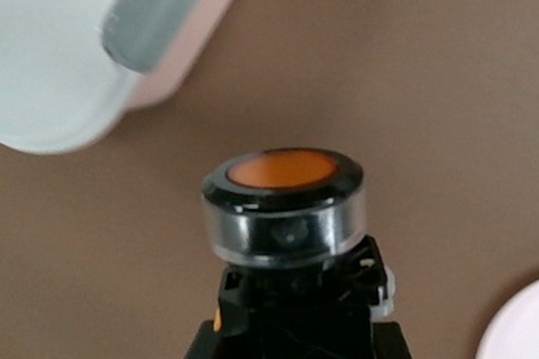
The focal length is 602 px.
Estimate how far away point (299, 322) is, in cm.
12.6
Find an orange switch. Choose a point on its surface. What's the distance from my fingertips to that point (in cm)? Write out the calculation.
Where the fingertips would meet: pixel (301, 352), depth ≈ 16.4 cm
Orange switch: pixel (284, 210), depth ≈ 12.1 cm
Ahead = object depth − fingertip depth = 12.1 − 16.4 = -4.3 cm
Right of the fingertips ≈ -0.1 cm
Down from the fingertips ≈ -4.4 cm
Total distance = √(ahead² + right² + down²) = √((-4.3)² + (-0.1)² + (-4.4)²) = 6.2 cm
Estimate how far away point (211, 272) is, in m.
0.500
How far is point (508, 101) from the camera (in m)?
0.455
